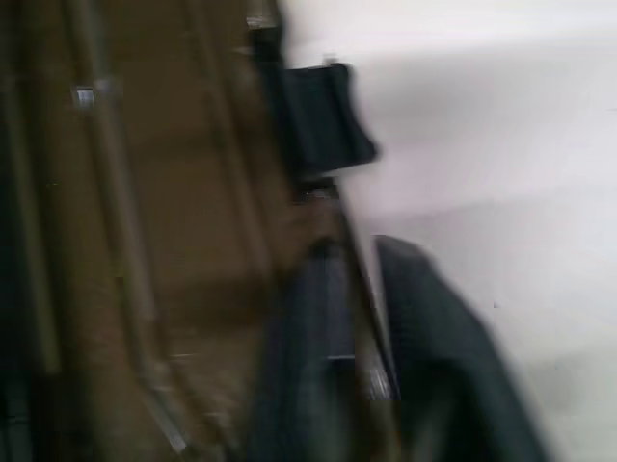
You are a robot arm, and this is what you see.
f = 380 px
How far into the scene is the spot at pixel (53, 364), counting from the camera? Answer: around 8.4 cm
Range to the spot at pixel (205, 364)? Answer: around 8.8 cm
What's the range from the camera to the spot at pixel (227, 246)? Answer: around 9.6 cm
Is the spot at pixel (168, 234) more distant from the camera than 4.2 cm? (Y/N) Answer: Y
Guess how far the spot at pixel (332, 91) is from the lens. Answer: around 10.2 cm
